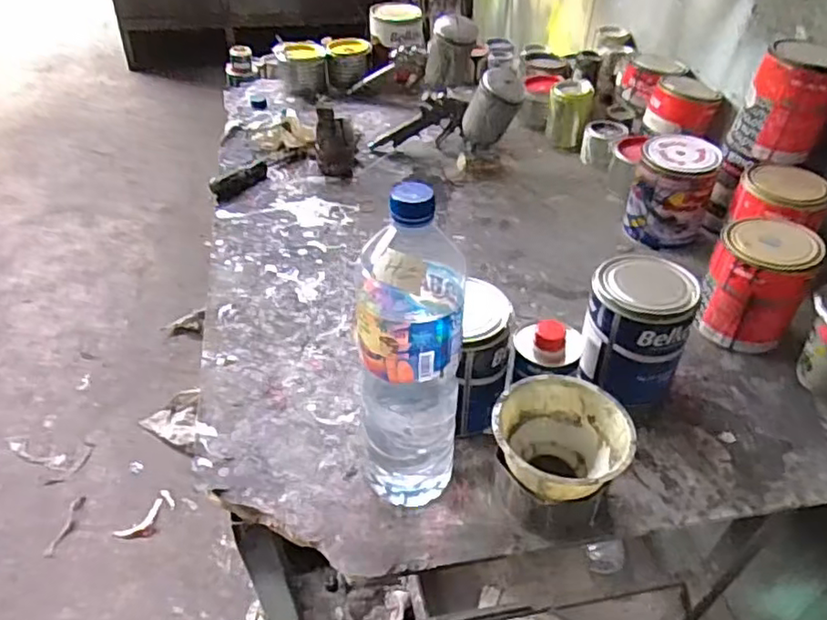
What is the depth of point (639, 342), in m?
0.647
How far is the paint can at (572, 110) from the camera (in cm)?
116.4
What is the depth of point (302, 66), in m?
1.275
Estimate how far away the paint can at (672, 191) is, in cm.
92.2
